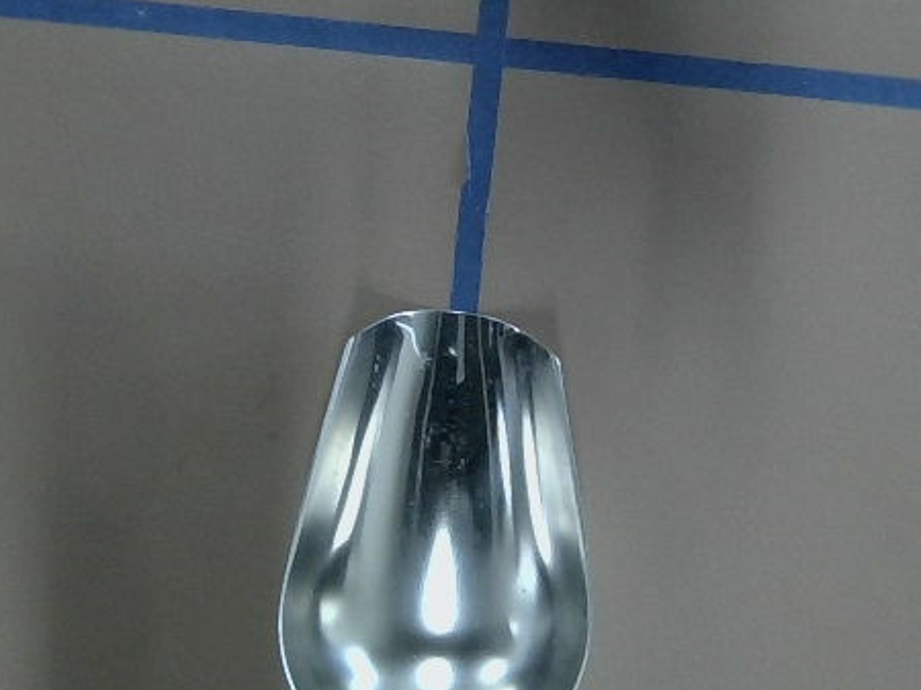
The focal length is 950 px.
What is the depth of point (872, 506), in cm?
33.4
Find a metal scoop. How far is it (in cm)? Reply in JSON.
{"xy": [434, 588], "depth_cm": 30.6}
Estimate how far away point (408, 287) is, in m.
0.33
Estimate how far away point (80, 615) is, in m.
0.33
